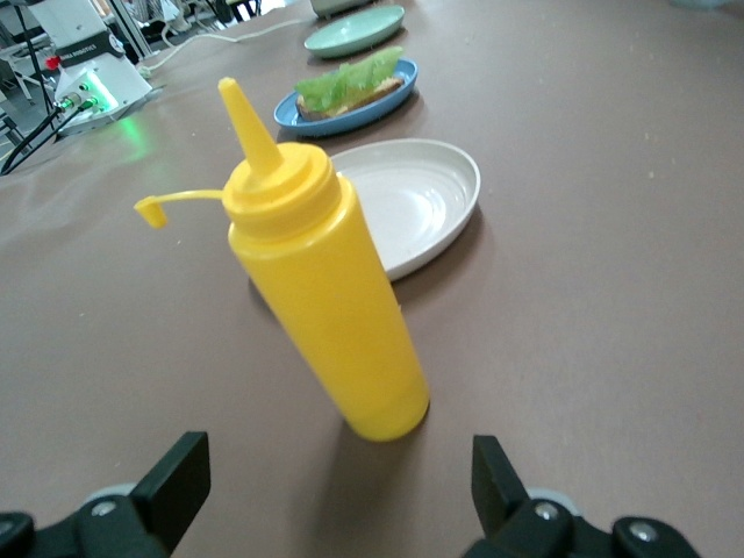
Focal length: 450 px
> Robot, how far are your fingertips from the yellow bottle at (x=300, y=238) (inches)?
~3.1 inches
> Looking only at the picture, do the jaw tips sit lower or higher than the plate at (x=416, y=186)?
lower
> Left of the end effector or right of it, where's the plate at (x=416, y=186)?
right
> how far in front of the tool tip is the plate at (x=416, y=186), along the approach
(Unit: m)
~0.243 meters
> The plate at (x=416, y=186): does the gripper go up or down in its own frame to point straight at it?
up
